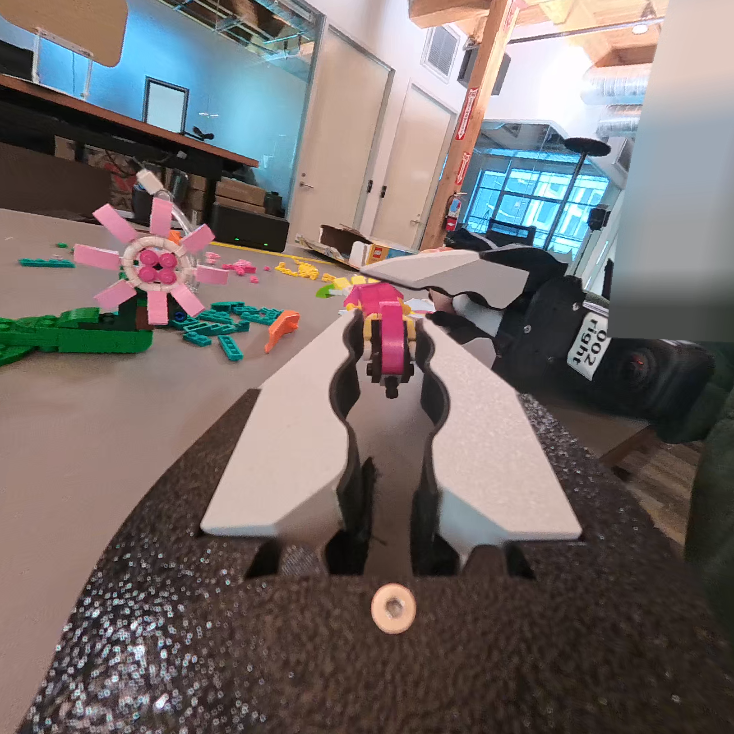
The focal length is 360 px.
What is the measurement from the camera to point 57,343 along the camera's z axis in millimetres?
194

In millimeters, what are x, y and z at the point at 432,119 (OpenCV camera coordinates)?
(897, -3332, 4737)

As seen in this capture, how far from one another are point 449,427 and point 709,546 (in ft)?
0.79

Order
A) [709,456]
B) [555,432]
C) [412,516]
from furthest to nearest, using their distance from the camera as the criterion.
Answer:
[709,456] > [412,516] > [555,432]

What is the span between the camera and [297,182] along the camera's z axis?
4.08 metres

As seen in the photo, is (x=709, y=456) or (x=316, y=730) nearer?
(x=316, y=730)

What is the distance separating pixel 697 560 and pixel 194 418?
296 mm

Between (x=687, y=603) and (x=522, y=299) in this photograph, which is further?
(x=522, y=299)

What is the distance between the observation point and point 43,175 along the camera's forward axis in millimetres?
525

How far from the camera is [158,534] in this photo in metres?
0.07

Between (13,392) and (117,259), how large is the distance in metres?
0.07

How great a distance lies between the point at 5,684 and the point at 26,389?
12.4cm

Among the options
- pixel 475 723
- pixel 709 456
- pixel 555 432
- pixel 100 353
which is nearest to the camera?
pixel 475 723

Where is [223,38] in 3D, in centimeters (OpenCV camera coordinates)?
(-126.3, -292.3, 323.0)

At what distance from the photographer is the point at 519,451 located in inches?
3.02

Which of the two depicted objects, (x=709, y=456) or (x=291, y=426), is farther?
(x=709, y=456)

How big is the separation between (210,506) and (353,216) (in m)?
5.09

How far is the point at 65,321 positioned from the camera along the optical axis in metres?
0.19

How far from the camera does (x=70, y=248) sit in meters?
0.37

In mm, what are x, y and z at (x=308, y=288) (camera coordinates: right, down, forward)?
(-74, -104, 478)

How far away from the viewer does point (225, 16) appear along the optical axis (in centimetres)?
317.2

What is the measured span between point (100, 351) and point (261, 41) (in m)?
4.48

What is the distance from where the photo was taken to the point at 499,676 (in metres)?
0.04
